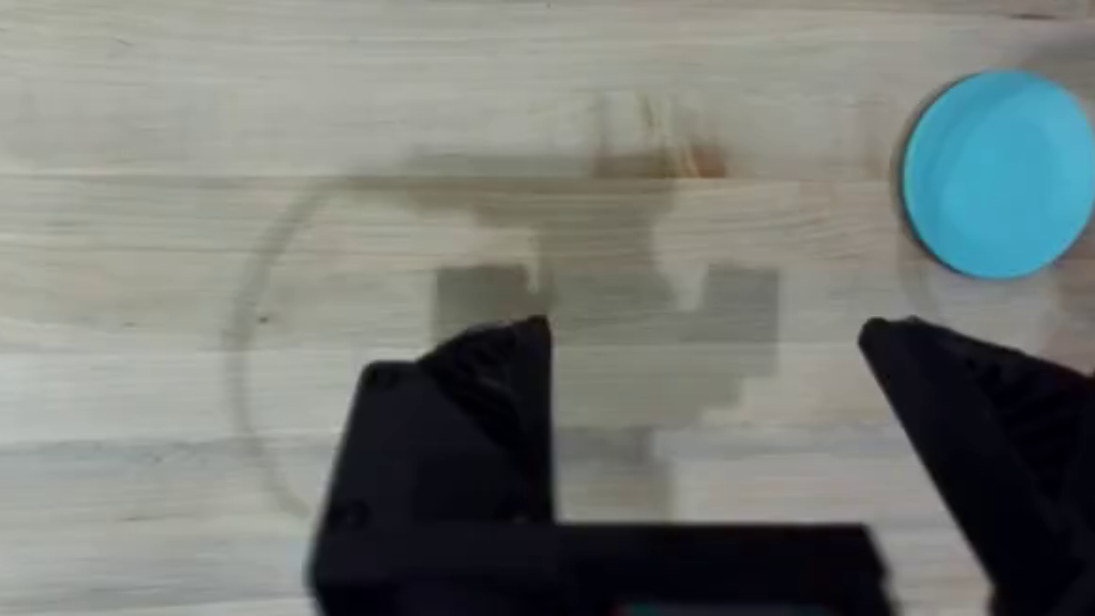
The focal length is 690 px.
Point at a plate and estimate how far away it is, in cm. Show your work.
Location: (1001, 176)
Opposite edges: (996, 70), (996, 277)
Span in the image = 277 - 70 = 207 px
True span ~ 11.5 cm
Distance = focal length * true span / span in the image = 690 * 11.5 / 207 = 38.3 cm
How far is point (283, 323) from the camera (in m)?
0.365
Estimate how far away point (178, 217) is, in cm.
35.6
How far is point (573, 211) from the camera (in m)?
0.373
